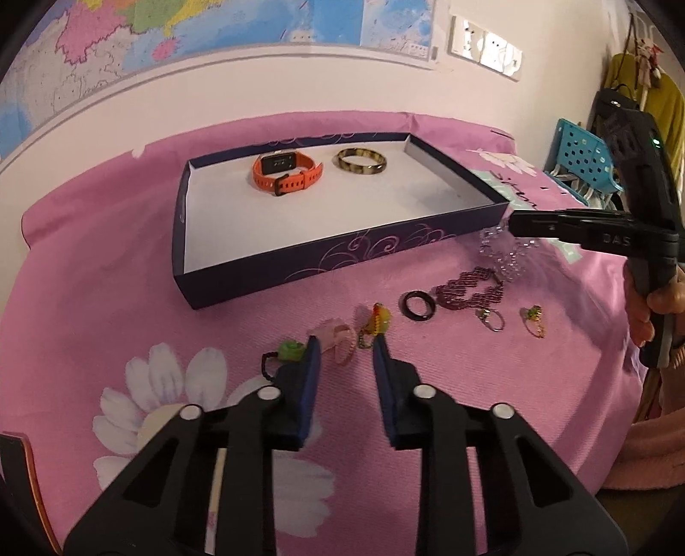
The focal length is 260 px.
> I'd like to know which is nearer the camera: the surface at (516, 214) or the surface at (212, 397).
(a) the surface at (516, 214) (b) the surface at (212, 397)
b
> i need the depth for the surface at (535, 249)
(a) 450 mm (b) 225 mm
b
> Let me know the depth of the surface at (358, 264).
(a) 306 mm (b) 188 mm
b
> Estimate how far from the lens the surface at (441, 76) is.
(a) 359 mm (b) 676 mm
a
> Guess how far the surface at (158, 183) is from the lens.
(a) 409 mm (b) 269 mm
b
